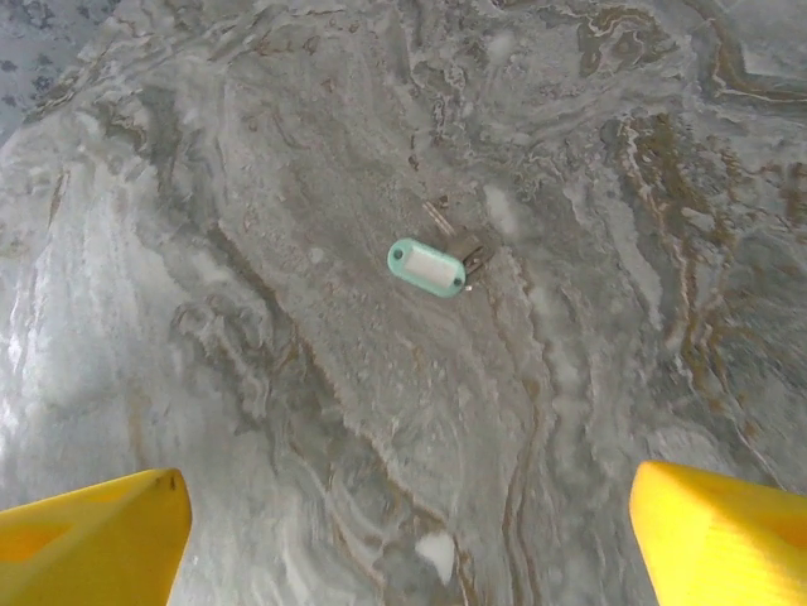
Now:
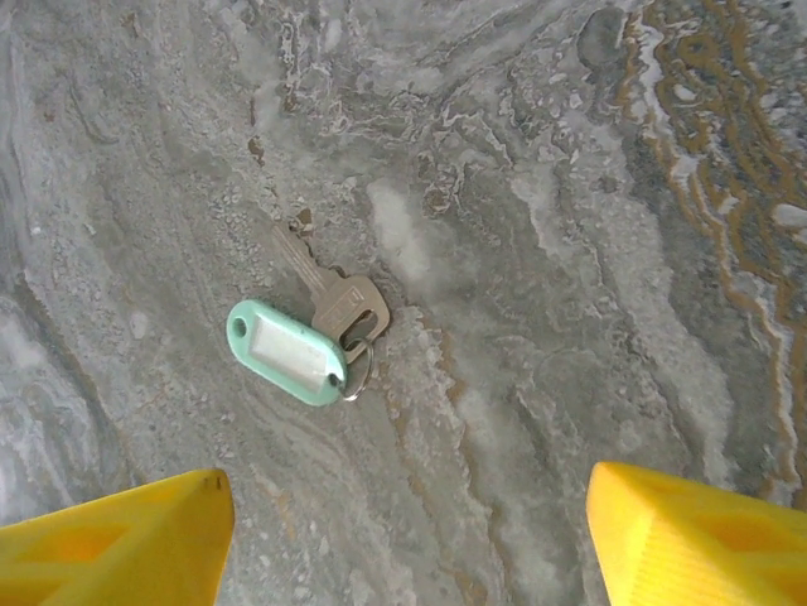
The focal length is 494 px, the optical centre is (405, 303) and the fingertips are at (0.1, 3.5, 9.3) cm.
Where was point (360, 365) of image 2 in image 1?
[474, 275]
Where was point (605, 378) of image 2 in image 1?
[605, 279]
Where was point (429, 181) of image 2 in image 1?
[519, 186]
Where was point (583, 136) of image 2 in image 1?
[600, 172]
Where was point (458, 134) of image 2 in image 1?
[536, 165]
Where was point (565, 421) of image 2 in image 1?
[585, 299]
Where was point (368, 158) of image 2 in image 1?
[485, 172]
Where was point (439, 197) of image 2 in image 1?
[524, 194]
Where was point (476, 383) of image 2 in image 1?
[539, 283]
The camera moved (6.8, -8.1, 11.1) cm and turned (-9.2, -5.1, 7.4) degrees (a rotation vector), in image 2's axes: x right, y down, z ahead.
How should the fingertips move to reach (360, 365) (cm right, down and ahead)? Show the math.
Match in image 1: (474, 275)
Lens distortion: small
With the camera's turn undone = (474, 275) rotated by (9.2, 5.1, -7.4) degrees = (512, 181)
Parallax in y = 181 - 365 = -184 px
Pixels from centre = 181 - 303 = -122 px
Depth = (focal length * move down - pixels from centre * move ahead) / parallax = (494 * (-8.1) - (-122) * 11.1) / (-184) = (-4001.4 - (-1354.2)) / (-184) = -2647.2 / (-184) = 14.4 cm
Right of the camera = (x - centre x) * depth / focal length = (360 - 405) * 14.4 / 494 = -1.3 cm
Down from the camera = (y - centre y) * depth / focal length = (365 - 303) * 14.4 / 494 = 1.8 cm
Offset = (right, down, depth) - fingertips = (-1.3, 1.8, 14.4) - (0.1, 3.5, 9.3) = (-1.4, -1.7, 5.1) cm
Would the fingertips close on that exact spot? no
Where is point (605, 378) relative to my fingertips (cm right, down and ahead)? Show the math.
Match in image 1: (605, 279)
Lens distortion: small
With the camera's turn undone = (605, 279) rotated by (9.2, 5.1, -7.4) degrees = (654, 165)
Parallax in y = 165 - 378 = -213 px
Pixels from centre = 165 - 303 = -138 px
Depth = (focal length * move down - pixels from centre * move ahead) / parallax = (494 * (-8.1) - (-138) * 11.1) / (-213) = (-4001.4 - (-1531.8)) / (-213) = -2469.6 / (-213) = 11.6 cm
Right of the camera = (x - centre x) * depth / focal length = (605 - 405) * 11.6 / 494 = 4.7 cm
Down from the camera = (y - centre y) * depth / focal length = (378 - 303) * 11.6 / 494 = 1.8 cm
Offset = (right, down, depth) - fingertips = (4.7, 1.8, 11.6) - (0.1, 3.5, 9.3) = (4.6, -1.7, 2.3) cm
Would the fingertips close on that exact spot? no
